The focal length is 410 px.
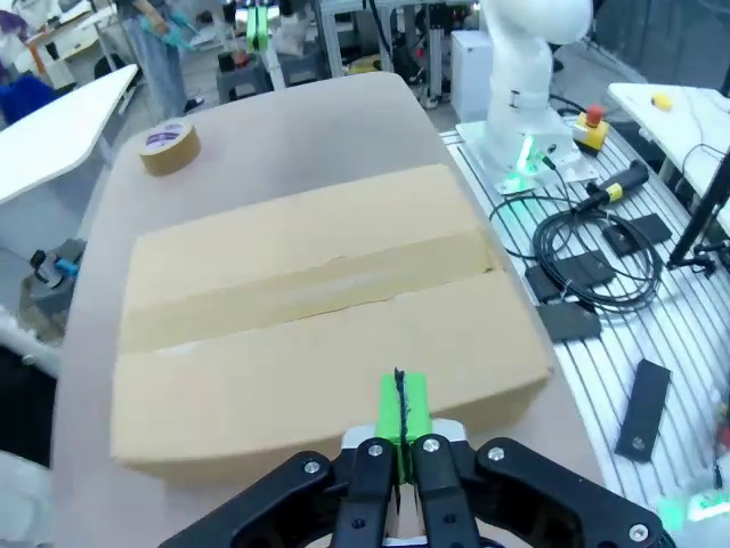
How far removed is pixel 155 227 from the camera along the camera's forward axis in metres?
0.570

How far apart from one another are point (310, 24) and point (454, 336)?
2341mm

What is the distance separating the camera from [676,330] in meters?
0.531

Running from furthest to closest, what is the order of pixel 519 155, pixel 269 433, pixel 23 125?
pixel 23 125
pixel 519 155
pixel 269 433

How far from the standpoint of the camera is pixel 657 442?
0.440 meters

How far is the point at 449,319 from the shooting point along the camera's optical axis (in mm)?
314

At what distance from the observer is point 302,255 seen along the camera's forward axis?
36.4 cm

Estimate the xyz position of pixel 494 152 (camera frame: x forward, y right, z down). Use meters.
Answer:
(0.745, 0.254, -0.244)

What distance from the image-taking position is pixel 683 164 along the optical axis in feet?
2.160

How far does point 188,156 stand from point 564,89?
2.585 meters

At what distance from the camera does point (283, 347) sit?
31.4cm

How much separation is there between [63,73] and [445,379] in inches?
167.11

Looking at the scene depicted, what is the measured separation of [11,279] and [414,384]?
2.337 meters

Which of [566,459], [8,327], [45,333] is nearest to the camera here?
[566,459]

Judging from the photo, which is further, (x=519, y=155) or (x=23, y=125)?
(x=23, y=125)

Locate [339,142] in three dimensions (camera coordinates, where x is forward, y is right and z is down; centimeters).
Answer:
(63.7, -3.7, -21.9)

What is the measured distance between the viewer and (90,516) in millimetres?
328

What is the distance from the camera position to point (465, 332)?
0.305 m

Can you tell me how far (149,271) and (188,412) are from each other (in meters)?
0.161

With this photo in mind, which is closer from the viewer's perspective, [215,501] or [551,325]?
[215,501]

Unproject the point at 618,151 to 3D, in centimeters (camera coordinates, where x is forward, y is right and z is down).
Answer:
(78.6, 58.4, -29.1)

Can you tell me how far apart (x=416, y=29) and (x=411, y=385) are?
2402mm

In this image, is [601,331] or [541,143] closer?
[601,331]
